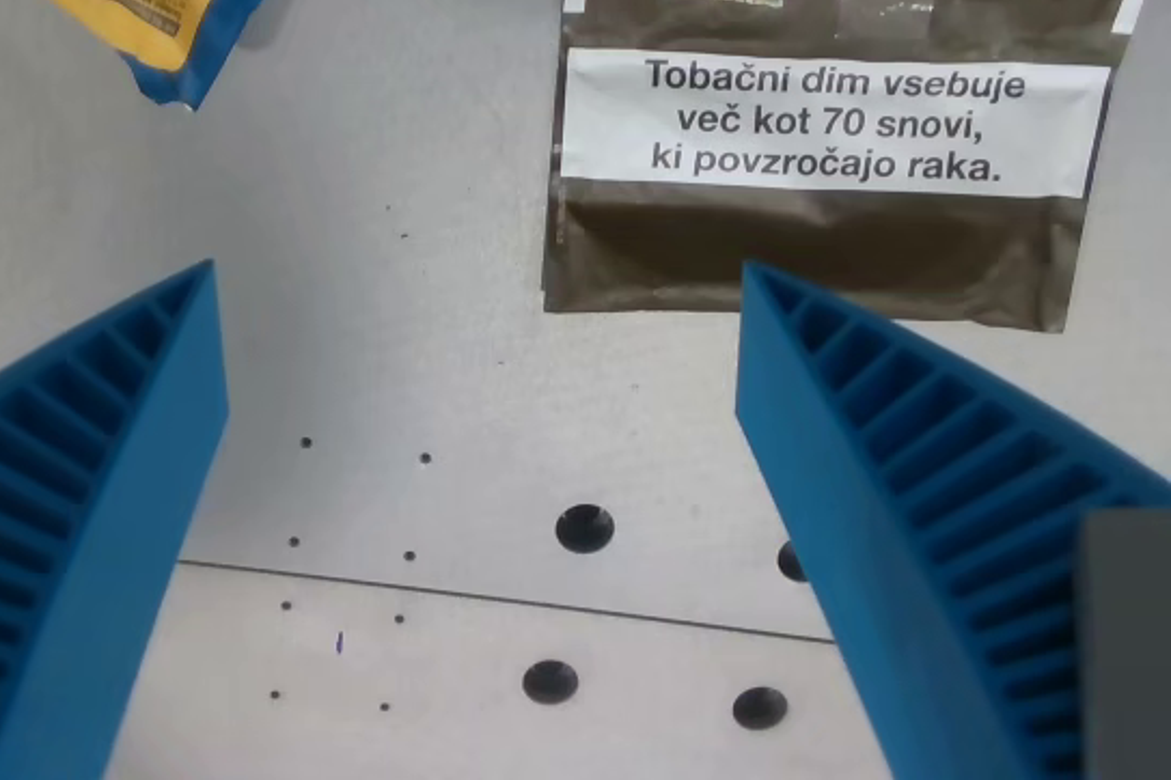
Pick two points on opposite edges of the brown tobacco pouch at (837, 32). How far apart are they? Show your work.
Physical size: about 14.2 cm
Edges: (566, 22), (1125, 44)
Size in pixels = sqrt((1125 - 566)^2 + (44 - 22)^2) = 559 px
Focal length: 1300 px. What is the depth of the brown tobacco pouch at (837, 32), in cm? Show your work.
Depth = focal length * physical size / size in pixels = 1300 * 14.2 / 559 = 33.0 cm
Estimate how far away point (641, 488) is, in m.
0.395
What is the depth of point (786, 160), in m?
0.347
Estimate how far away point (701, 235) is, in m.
0.355
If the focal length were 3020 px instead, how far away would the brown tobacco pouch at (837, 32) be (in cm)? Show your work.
Depth = focal length * physical size / size in pixels = 3020 * 14.2 / 559 = 76.7 cm
